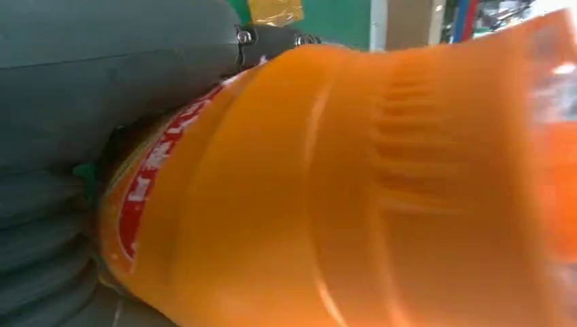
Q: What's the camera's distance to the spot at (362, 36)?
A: 69.7 centimetres
